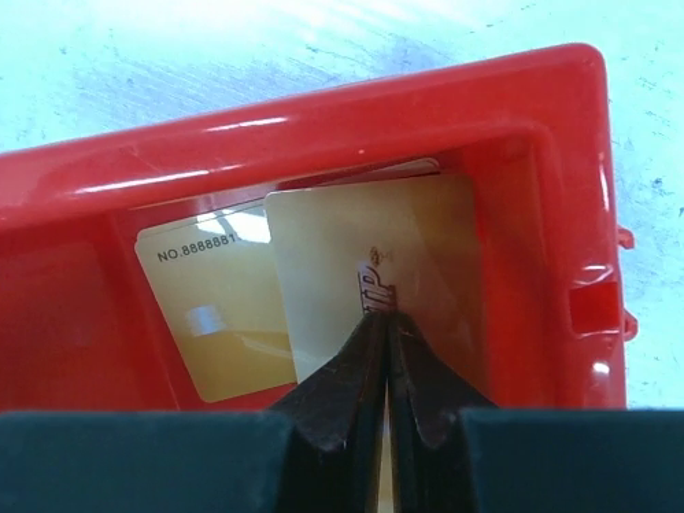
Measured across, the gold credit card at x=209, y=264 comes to 1.3 inches.
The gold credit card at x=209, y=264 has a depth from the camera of 5.8 inches.
